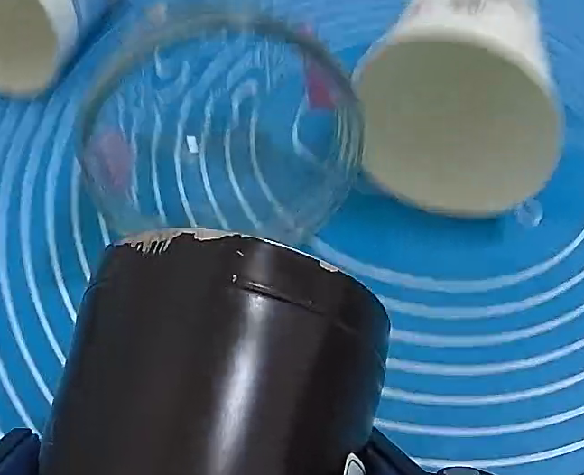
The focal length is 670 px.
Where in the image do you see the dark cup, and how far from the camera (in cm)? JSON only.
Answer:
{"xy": [217, 420], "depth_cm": 9.9}

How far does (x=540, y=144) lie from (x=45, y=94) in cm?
21.4

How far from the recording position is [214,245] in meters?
0.111

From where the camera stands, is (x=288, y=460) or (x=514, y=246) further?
(x=514, y=246)

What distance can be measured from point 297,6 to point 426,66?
0.462ft

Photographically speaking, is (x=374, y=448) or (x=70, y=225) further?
(x=70, y=225)

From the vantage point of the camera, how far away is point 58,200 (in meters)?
0.253

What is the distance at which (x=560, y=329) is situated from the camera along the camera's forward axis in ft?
0.696

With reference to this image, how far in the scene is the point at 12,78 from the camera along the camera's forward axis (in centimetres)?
28.3

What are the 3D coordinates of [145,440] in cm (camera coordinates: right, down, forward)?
(-2.2, 3.1, 9.8)

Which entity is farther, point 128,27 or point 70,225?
point 128,27

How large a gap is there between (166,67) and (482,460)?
20.7cm

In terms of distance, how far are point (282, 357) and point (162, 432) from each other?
2.2 cm

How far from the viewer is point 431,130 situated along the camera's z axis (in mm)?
215

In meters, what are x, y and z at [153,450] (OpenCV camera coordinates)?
(-0.021, 0.032, 0.097)

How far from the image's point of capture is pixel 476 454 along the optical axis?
189 mm

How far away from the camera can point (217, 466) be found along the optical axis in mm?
97

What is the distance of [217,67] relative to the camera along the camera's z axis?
28.5cm

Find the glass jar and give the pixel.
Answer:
(217,122)
